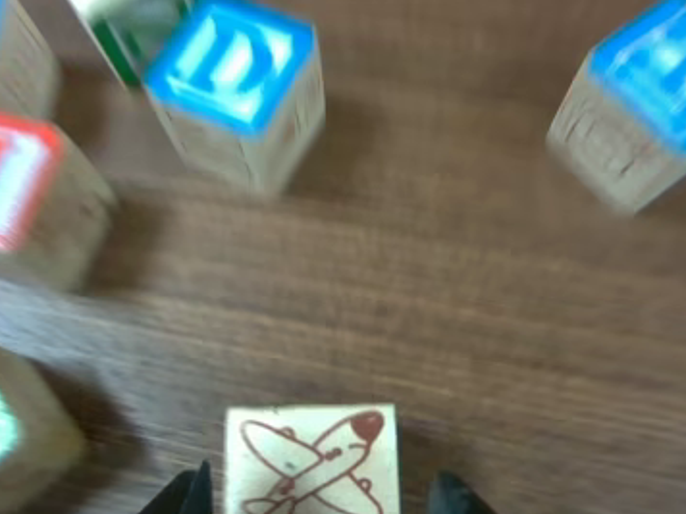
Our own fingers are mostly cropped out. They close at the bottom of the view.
**Question:** which direction should the robot hand go, and how much, to face the cream wooden cube seen at (6, 195) straight on
**Answer:** 66 millimetres left, 31 millimetres up

**Question:** Please report the left/right offset of the blue-faced cube seen at (234, 77) from the gripper.
**Answer:** 19 millimetres left

**Question:** Work out whether, in its camera frame, the gripper shifts up or down to point straight at the blue-faced cube seen at (234, 77).
**Answer:** up

**Question:** What forward distance along the approach axis separates the fingertips from the blue-faced cube seen at (234, 77)?
**Answer:** around 70 millimetres

**Question:** How far forward of the tool tip is the cream wooden cube seen at (6, 195), along the tool axis?
**Answer:** around 54 millimetres

